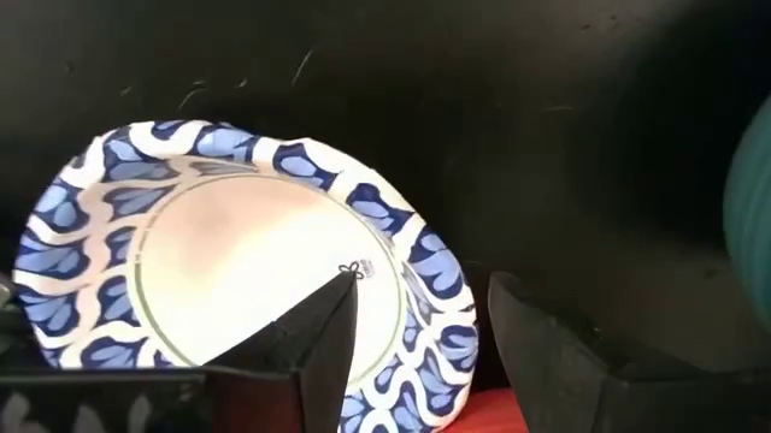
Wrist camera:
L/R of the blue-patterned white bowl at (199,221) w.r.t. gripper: left
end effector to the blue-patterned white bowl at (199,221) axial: 6.4 centimeters
